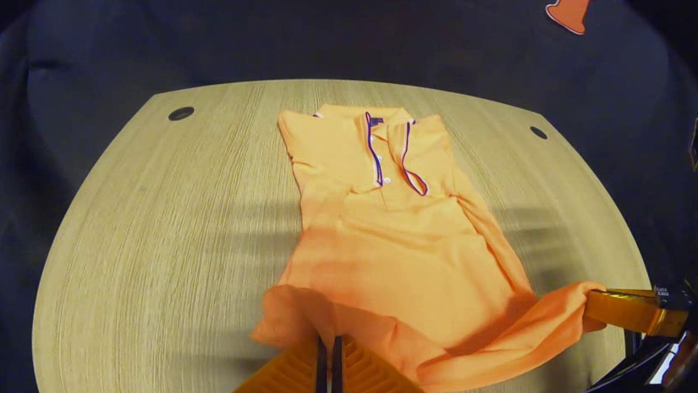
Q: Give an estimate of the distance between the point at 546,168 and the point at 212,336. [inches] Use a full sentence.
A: The segment joining the point at 546,168 and the point at 212,336 has a length of 25 in.
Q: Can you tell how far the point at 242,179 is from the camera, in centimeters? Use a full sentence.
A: Along the camera's viewing axis, the point at 242,179 is 34 cm out.
